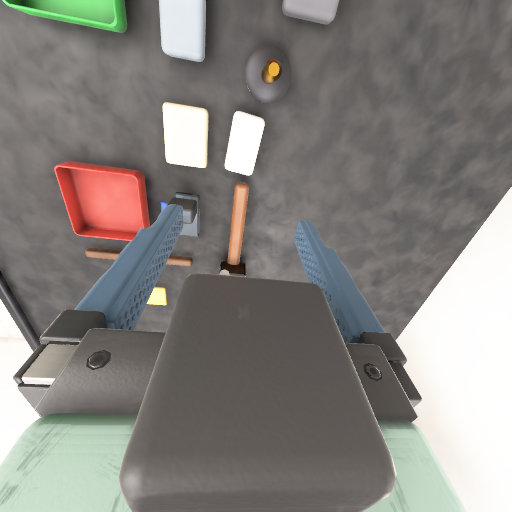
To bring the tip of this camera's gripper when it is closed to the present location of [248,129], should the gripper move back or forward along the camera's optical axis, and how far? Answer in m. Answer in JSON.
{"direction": "forward", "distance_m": 0.195}

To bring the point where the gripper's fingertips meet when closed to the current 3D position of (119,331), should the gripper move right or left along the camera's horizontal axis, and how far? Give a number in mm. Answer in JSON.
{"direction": "left", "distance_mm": 25}

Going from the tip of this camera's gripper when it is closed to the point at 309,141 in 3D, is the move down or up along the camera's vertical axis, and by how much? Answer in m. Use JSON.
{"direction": "up", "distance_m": 0.174}

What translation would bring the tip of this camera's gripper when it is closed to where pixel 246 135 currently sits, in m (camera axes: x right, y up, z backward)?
(-0.004, 0.167, -0.199)

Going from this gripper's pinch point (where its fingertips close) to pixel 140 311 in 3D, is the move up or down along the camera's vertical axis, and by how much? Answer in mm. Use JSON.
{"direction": "down", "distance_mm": 46}

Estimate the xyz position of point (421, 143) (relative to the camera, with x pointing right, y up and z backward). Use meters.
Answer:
(0.292, 0.199, -0.410)

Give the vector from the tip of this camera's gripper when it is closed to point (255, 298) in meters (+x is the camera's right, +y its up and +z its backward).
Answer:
(0.010, -0.032, 0.121)

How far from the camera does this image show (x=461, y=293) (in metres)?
1.02

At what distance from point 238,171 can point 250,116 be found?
83 mm

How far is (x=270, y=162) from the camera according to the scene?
417 millimetres

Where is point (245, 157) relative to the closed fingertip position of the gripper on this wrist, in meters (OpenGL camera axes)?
(-0.007, 0.140, -0.217)

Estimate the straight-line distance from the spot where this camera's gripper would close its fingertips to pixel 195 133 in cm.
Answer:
28.3

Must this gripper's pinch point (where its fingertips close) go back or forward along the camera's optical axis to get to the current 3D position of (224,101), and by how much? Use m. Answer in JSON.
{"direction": "forward", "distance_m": 0.197}

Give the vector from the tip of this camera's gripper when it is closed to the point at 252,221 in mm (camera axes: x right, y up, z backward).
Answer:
(3, 48, -312)

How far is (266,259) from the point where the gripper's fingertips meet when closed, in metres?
0.37

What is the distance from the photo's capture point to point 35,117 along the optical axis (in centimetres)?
36.5

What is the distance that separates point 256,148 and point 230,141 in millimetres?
43

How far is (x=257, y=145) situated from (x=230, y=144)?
1.71 inches

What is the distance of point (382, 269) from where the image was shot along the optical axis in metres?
0.56

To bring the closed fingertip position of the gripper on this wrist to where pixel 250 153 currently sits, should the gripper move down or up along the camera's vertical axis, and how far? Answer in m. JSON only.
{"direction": "up", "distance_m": 0.145}
